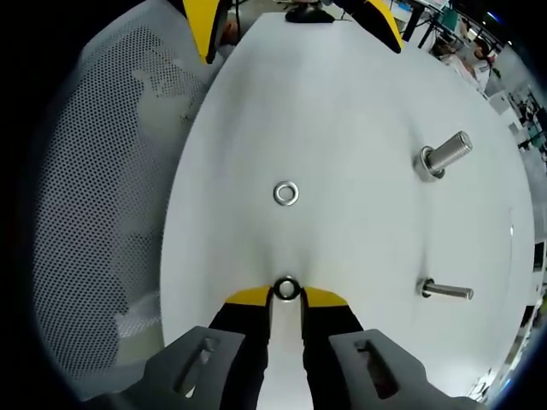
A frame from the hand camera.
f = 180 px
Question: how far away is the small silver metal washer near (286, 281) from the camera in this shot
A. 28mm B. 124mm C. 59mm
Answer: B. 124mm

Question: depth of the spot at pixel (269, 304)
A. 153mm B. 47mm C. 84mm D. 26mm
Answer: C. 84mm

Question: How far away does the spot at pixel (359, 272) sit from the point where this was shot?
A. 217mm B. 70mm C. 380mm D. 123mm
Answer: D. 123mm

Question: What is the depth value of the spot at pixel (406, 148)?
A. 400mm B. 661mm C. 242mm D. 146mm
Answer: D. 146mm

Question: How far apart, point to point, are the small silver metal washer near (286, 281) and the spot at pixel (298, 259) in millimetres?
Answer: 19mm

Question: closest to cam between the spot at pixel (310, 289) and the spot at pixel (298, 259)?
A. the spot at pixel (310, 289) B. the spot at pixel (298, 259)
Answer: A. the spot at pixel (310, 289)

